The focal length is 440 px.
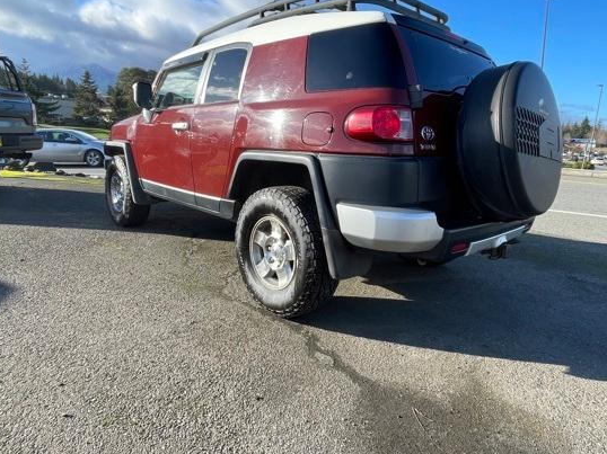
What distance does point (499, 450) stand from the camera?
6.43 ft

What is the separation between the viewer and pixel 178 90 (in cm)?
435

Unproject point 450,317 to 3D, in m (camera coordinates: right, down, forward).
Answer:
(1.09, 0.66, 3.29)

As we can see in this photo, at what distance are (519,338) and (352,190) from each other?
1.59 m

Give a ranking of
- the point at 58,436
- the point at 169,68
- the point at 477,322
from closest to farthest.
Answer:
the point at 58,436
the point at 477,322
the point at 169,68

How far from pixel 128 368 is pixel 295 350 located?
941 mm

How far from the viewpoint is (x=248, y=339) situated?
2791 mm

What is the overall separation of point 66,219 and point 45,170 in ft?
26.2

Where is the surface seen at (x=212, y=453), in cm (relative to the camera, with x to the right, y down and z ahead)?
(-37, 93, 185)

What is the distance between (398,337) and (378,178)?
1130 millimetres

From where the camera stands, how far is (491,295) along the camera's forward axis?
375cm

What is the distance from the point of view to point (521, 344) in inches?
115

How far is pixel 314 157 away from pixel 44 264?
113 inches

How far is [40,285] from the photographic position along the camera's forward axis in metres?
3.50

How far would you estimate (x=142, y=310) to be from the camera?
3.15 meters

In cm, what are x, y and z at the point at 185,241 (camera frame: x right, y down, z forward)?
(-133, 16, 498)

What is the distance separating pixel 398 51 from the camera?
251cm

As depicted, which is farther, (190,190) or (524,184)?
(190,190)

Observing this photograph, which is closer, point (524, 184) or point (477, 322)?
point (524, 184)

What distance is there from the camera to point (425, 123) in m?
2.56

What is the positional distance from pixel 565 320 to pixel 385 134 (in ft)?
6.98

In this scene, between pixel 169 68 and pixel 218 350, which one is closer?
pixel 218 350

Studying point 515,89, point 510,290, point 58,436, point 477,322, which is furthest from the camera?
point 510,290
